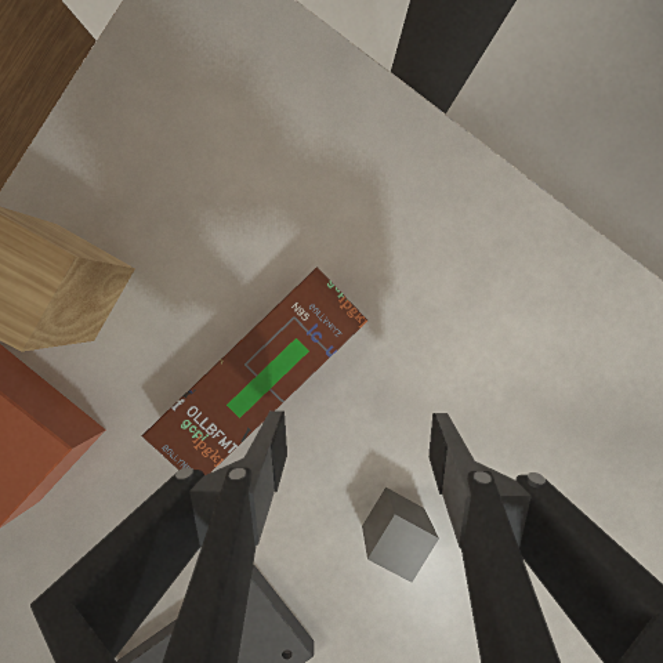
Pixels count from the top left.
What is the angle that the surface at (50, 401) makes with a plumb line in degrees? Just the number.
0

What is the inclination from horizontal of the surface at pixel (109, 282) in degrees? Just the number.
90

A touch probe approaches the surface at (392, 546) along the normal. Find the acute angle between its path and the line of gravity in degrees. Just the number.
0

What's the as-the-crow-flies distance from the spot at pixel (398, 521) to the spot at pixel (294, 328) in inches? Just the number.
4.1

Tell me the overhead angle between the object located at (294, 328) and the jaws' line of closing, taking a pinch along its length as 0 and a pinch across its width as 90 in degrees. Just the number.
44

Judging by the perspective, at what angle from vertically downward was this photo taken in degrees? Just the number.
4

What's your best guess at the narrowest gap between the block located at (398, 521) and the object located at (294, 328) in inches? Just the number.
2.9

